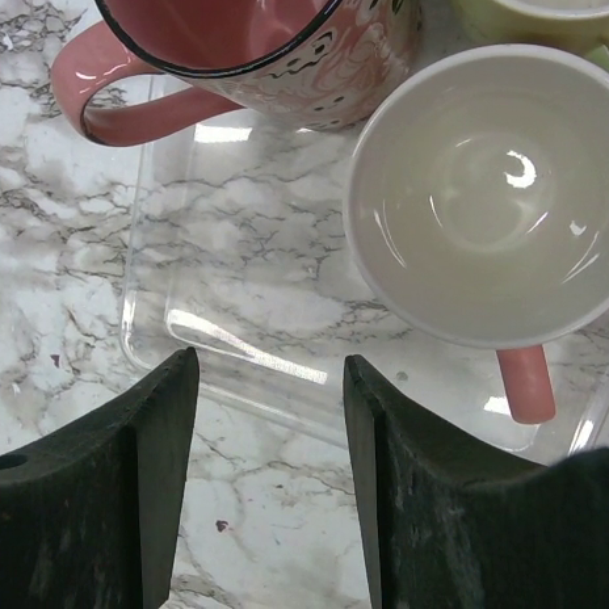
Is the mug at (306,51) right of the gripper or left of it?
right

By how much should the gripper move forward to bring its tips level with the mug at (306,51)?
5.6 cm

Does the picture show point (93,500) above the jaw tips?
no

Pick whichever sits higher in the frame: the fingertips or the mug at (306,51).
the mug at (306,51)

